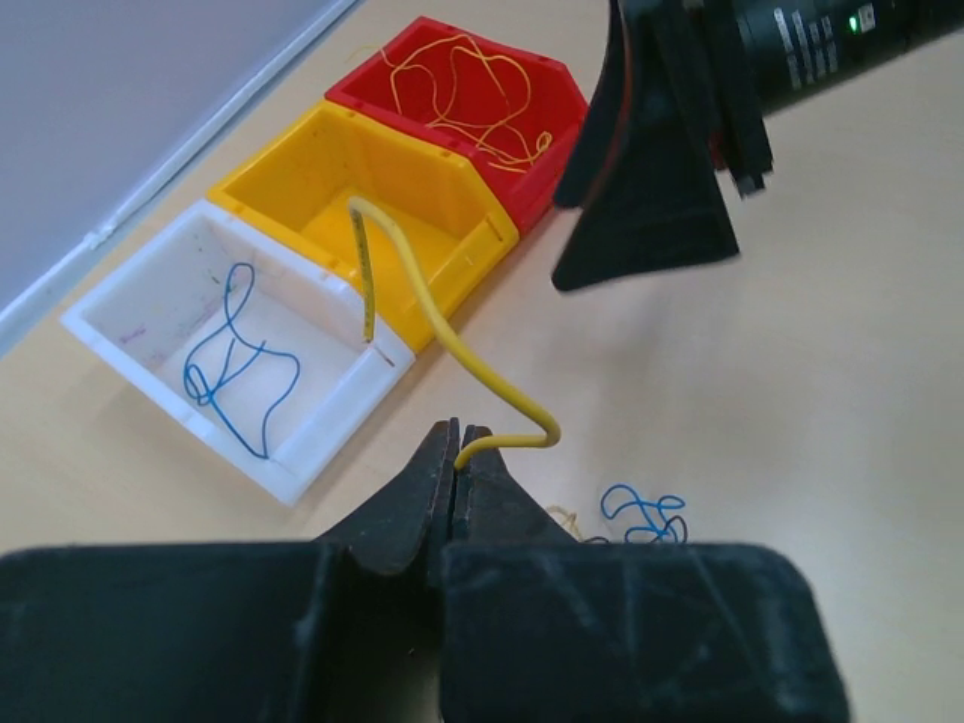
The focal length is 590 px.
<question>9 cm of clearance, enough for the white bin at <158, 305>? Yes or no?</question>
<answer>No.</answer>
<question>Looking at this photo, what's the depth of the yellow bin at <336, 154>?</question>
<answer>45.8 cm or so.</answer>
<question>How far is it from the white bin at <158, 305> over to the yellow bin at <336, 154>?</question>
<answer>roughly 17.5 cm</answer>
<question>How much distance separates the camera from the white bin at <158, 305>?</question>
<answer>38.7 cm, roughly.</answer>
